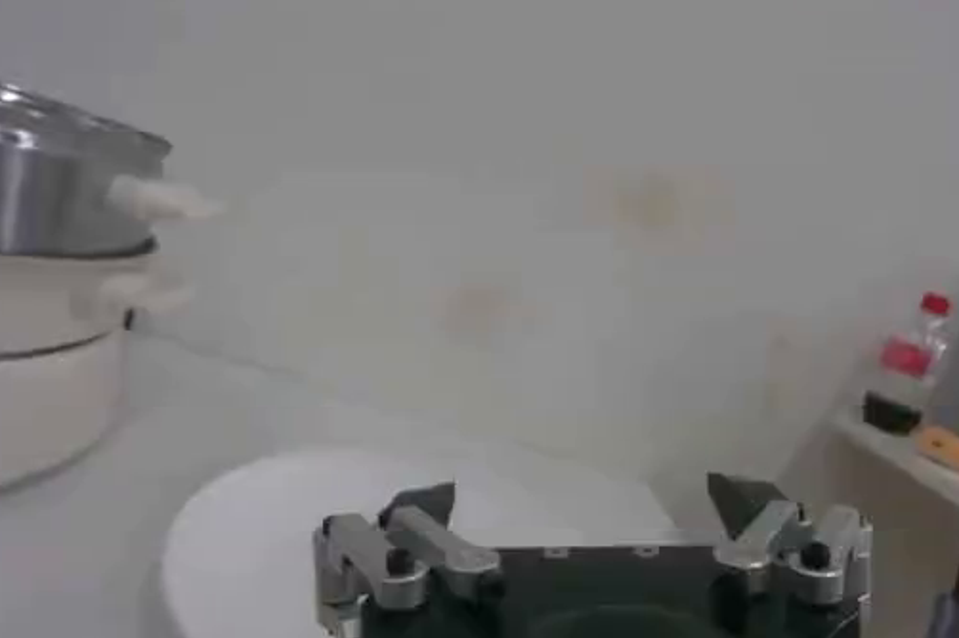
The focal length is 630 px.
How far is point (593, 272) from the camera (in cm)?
70.8
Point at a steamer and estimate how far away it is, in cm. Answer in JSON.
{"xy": [27, 287], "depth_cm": 33.1}
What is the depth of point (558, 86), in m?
0.66
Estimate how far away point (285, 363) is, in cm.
69.8
